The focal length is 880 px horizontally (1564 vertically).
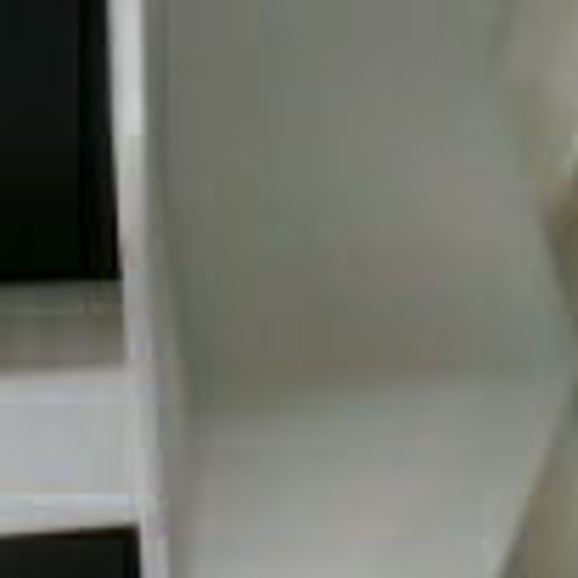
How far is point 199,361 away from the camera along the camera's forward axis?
7.0 centimetres

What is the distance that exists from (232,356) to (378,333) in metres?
0.01

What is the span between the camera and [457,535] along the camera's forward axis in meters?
0.09

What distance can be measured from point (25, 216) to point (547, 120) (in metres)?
0.11

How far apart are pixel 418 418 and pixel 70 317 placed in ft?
0.40

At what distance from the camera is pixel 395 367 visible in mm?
73

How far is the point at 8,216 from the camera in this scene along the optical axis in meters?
0.19

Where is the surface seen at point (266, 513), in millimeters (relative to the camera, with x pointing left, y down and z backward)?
(2, 11, -76)

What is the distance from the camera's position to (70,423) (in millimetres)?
171

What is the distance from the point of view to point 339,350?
73 millimetres

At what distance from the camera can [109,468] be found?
174 mm

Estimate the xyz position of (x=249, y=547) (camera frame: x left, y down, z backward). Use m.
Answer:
(0.003, 0.013, -0.079)

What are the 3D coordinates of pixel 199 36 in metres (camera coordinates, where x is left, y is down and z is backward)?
(0.009, -0.014, -0.085)

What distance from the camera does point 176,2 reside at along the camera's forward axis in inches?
3.41

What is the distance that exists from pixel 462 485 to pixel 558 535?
72 mm

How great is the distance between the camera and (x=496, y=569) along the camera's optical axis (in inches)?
3.51

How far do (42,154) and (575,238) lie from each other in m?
0.11
